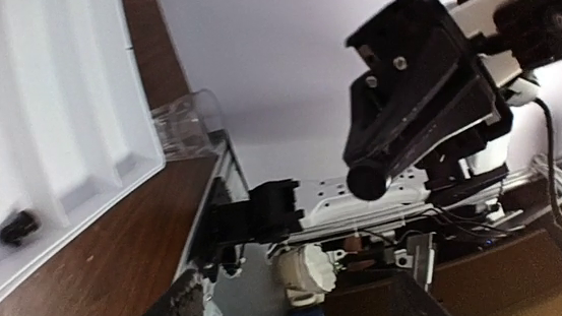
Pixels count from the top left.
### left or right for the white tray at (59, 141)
Left

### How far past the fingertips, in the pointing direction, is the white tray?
About 5.9 inches

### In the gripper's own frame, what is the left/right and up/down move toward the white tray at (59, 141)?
Left by 8.1 inches and down by 1.5 inches

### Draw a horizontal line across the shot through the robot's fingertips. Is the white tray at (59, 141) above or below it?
Above

